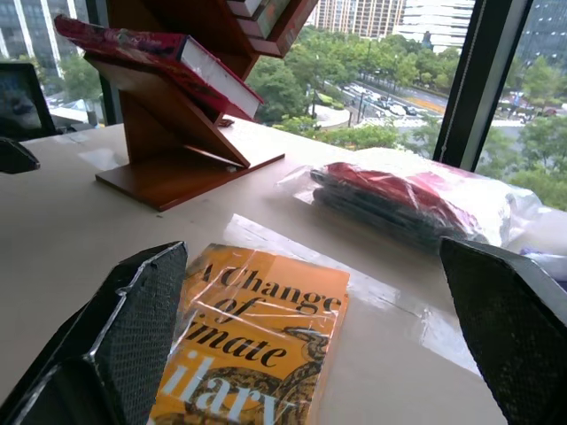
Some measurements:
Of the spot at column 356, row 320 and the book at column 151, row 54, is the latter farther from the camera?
Yep.
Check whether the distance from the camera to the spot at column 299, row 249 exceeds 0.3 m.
Yep.
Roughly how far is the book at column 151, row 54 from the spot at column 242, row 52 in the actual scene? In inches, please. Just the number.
7.3
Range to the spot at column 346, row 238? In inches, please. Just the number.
17.0
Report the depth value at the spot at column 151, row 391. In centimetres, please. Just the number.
7.4
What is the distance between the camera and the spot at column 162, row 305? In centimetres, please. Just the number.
8.3
